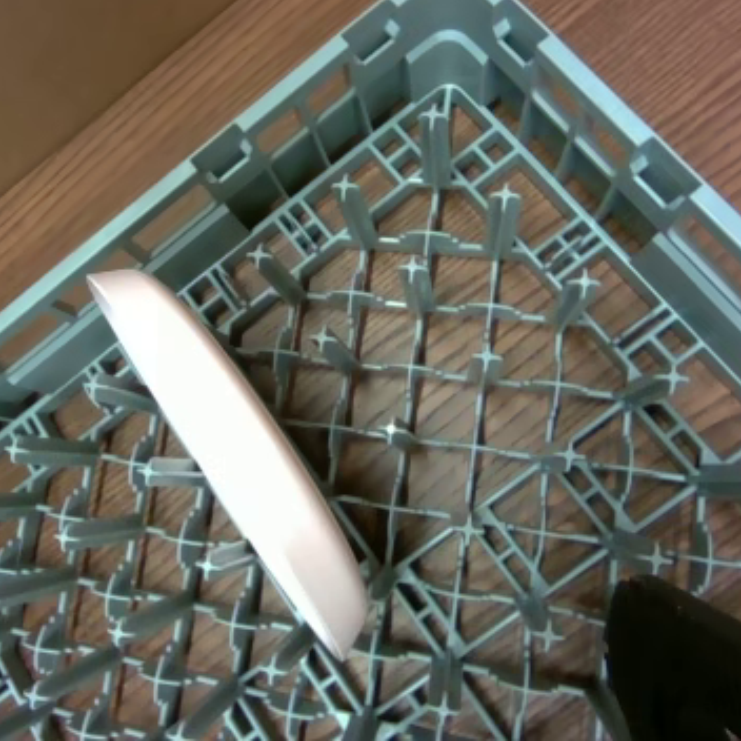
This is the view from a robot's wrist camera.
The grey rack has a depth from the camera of 29.7 cm.
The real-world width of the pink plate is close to 2.7 cm.
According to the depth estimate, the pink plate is 20.3 cm from the camera.
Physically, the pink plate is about 14.7 cm in length.
